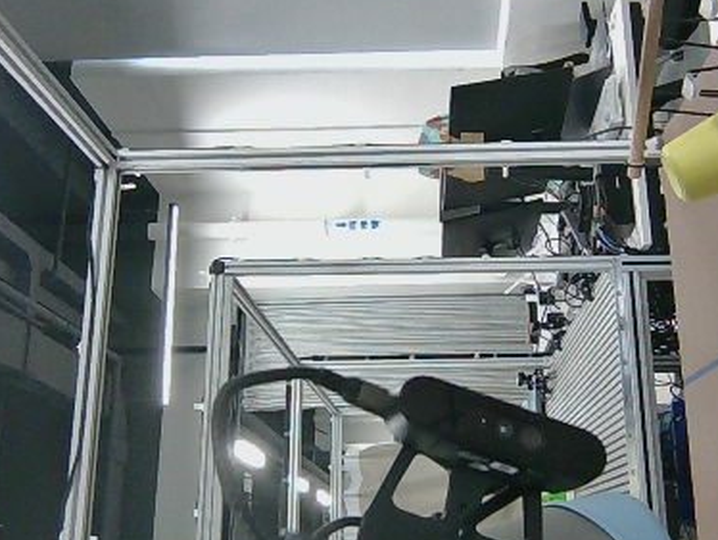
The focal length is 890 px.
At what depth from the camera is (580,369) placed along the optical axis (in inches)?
101.03

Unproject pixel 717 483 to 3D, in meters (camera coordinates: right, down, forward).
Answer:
(0.489, 0.291, 1.182)

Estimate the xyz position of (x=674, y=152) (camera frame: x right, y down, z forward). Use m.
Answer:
(0.280, -0.104, 0.774)

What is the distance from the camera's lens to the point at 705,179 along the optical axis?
2.494 ft

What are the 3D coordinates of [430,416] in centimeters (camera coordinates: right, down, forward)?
(3.1, 6.3, 38.0)

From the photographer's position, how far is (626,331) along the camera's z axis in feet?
6.73

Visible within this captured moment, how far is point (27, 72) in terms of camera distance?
1.19 metres

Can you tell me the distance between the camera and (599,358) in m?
2.28

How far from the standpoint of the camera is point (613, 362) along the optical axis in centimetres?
212.6

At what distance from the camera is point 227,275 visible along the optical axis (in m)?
2.10

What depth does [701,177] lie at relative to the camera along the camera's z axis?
76.0cm

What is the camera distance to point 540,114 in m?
2.30
